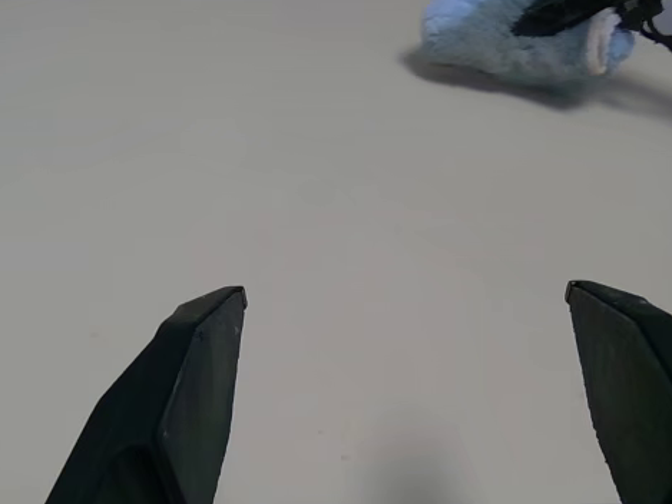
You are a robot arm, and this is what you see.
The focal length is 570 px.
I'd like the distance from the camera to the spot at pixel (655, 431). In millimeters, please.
about 83 mm
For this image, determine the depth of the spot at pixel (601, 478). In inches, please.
about 7.5 in
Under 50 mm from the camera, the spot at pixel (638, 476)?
no
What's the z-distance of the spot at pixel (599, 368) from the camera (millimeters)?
about 105 mm
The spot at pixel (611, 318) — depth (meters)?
about 0.102 m
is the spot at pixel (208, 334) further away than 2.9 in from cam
yes
